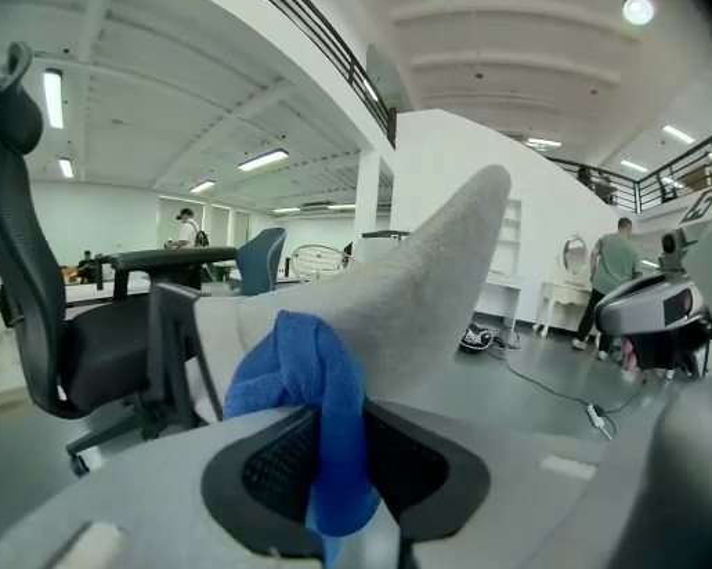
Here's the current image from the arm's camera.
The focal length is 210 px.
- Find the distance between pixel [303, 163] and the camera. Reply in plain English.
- Looks like 12.9 feet.
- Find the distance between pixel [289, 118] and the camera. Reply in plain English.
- Looks like 8.0 feet.
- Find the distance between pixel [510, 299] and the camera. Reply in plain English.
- Looks like 9.3 feet.
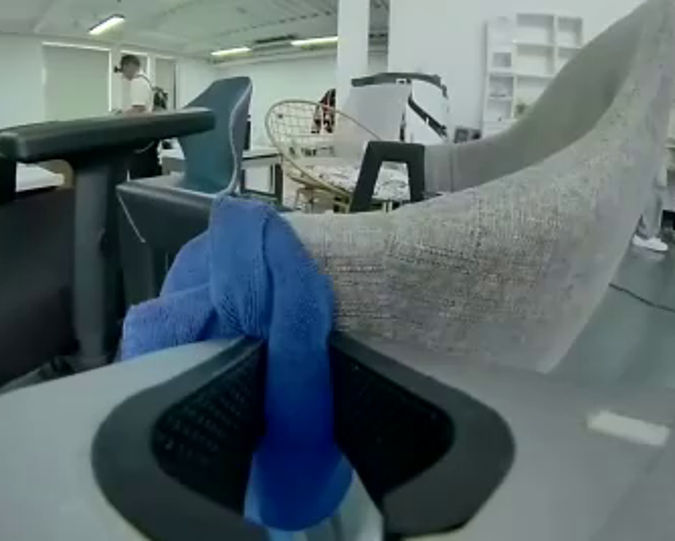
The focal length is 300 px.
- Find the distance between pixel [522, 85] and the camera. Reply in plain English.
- Looks like 8.4 feet.
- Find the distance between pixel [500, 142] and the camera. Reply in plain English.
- Looks like 1.3 feet.
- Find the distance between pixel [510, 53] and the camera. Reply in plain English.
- Looks like 8.0 feet.
